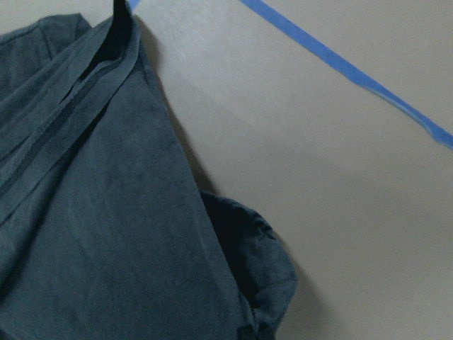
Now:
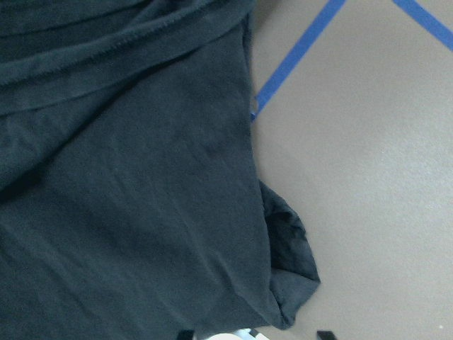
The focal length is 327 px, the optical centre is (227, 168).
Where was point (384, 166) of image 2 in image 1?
out of view
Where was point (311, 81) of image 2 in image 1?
out of view
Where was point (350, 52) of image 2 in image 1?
out of view
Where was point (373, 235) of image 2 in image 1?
out of view
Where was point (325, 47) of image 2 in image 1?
out of view
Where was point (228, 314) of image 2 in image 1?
out of view
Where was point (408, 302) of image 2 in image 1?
out of view
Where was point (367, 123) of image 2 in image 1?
out of view
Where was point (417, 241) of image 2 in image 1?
out of view
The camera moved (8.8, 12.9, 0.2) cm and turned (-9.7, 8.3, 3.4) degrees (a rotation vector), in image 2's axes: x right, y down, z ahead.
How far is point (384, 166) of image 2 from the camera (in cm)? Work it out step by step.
Same point in image 1: out of view, so can't triangulate
Estimated depth ~ 24.5 cm
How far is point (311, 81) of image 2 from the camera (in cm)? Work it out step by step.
Same point in image 1: out of view, so can't triangulate
Estimated depth ~ 24.2 cm
